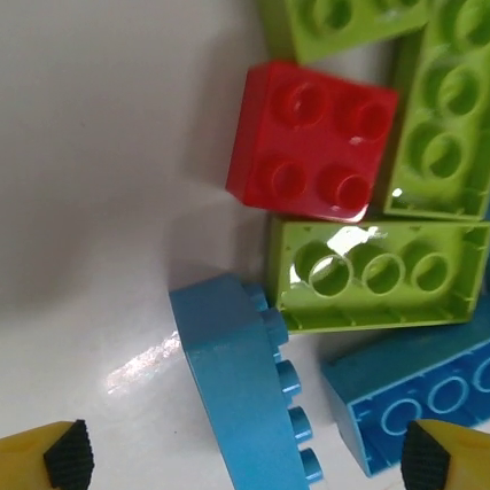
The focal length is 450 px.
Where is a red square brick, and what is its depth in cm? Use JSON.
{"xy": [315, 140], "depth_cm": 10.2}
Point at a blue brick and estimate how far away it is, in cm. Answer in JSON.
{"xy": [242, 419], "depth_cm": 10.9}
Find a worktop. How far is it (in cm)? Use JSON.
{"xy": [7, 172], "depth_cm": 10.6}
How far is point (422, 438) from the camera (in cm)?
8.3
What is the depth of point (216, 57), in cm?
10.8
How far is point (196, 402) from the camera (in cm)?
14.0
